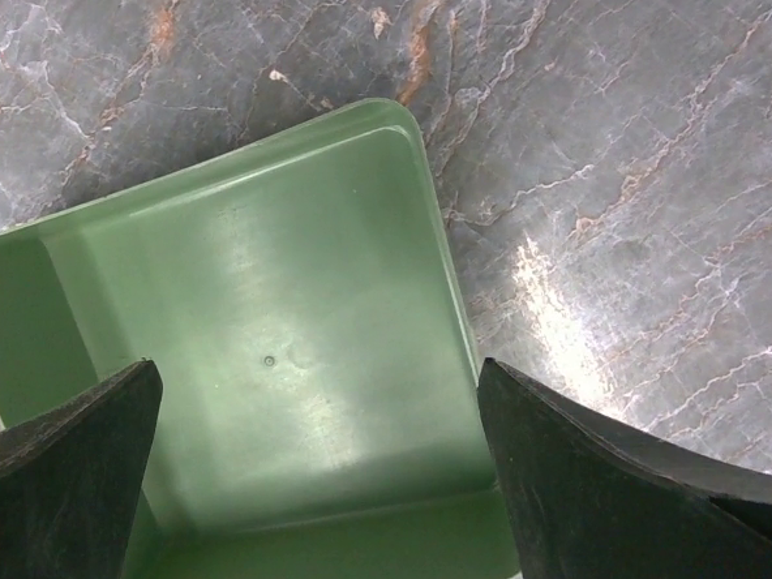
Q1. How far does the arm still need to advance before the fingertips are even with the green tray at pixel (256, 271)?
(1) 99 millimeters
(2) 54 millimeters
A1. (1) 99 millimeters

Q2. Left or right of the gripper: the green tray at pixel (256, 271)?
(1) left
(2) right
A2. (1) left

